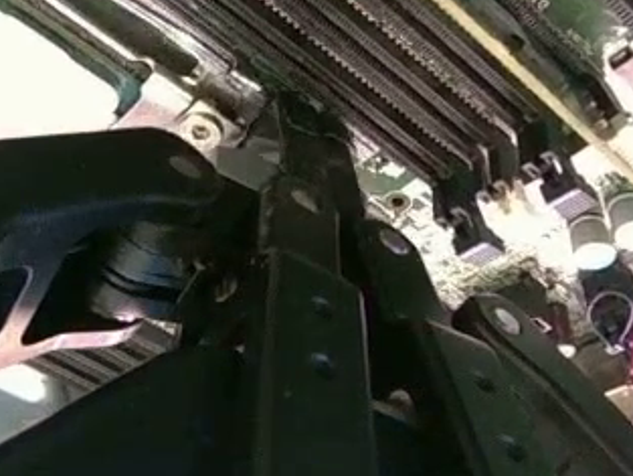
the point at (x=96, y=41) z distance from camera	139 millimetres
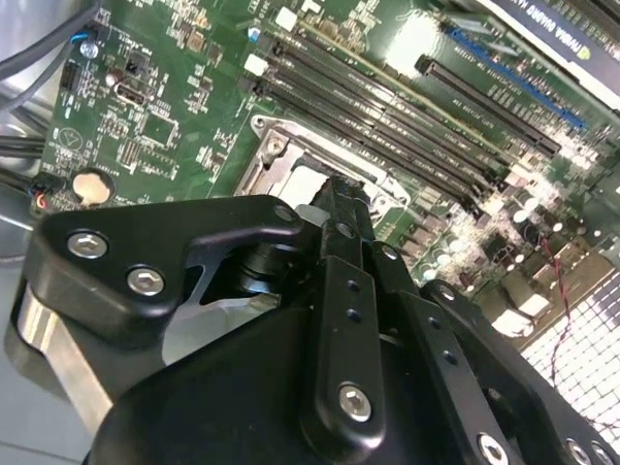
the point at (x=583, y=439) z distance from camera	81 millimetres
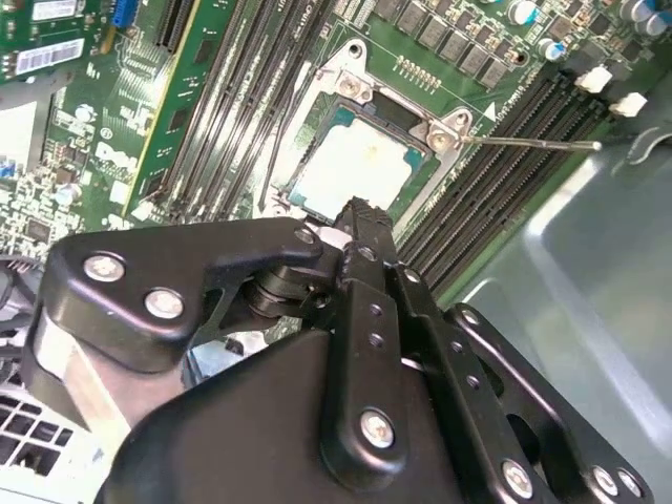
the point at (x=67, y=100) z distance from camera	184 millimetres
